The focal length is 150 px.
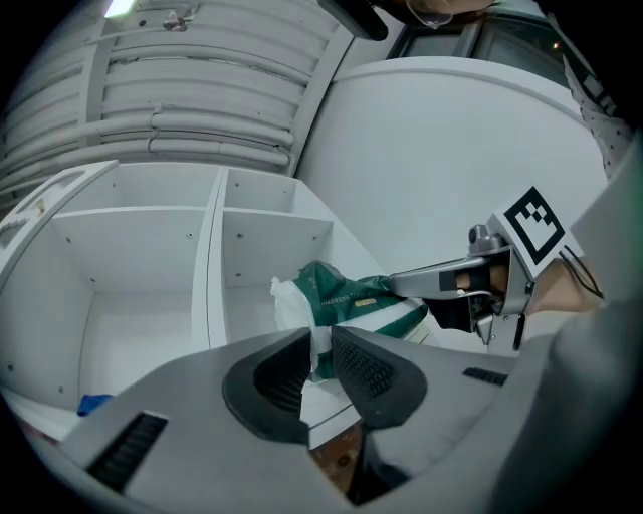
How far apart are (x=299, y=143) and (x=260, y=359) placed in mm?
1450

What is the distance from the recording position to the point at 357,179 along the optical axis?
75.0 cm

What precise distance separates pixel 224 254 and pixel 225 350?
0.288 meters

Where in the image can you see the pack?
[355, 302]

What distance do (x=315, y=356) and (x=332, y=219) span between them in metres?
0.336

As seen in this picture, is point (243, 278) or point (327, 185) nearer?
point (243, 278)

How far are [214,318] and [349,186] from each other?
0.858 m

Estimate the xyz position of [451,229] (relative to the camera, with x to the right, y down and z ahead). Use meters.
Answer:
(0.440, -0.089, 0.420)

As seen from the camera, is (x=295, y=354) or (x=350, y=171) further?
(x=350, y=171)

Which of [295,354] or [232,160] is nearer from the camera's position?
[295,354]

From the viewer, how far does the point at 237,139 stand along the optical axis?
90.7 centimetres

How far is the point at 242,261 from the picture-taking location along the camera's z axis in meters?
0.334

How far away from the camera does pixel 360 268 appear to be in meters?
0.324

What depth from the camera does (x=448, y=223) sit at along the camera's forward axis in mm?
426

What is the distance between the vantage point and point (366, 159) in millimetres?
690

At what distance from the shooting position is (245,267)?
13.85 inches

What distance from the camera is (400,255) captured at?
58.8 cm

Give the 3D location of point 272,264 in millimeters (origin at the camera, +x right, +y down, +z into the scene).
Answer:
(-129, 24, 389)
